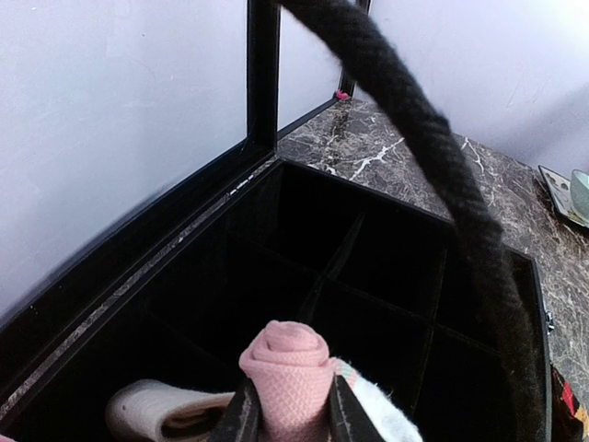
Q: How far does the camera sit from the surface at (79, 311)? In cm, please. Digits only.
A: 12.9
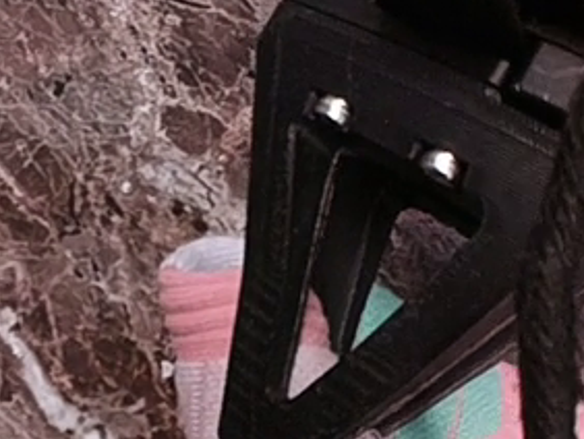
Q: How far does the camera sit from the surface at (164, 355)? In cm, please. Digits only.
A: 15.8
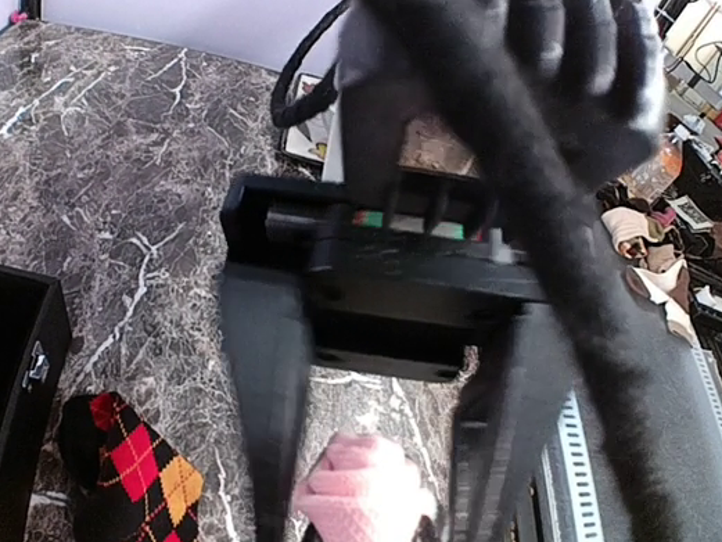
Q: How far does the camera sit from the surface at (198, 295)? In cm, please. Digits only.
A: 39.3
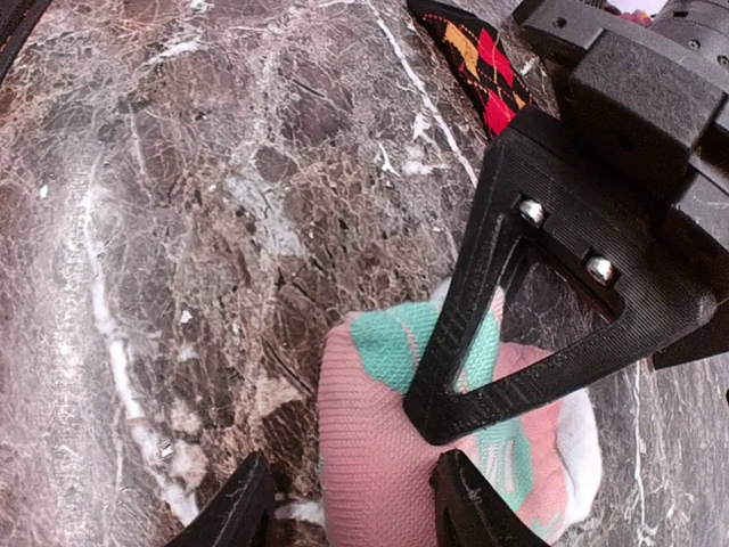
Q: How far does the camera sit from the surface at (171, 285)? In cm, please. Digits only.
A: 11.5
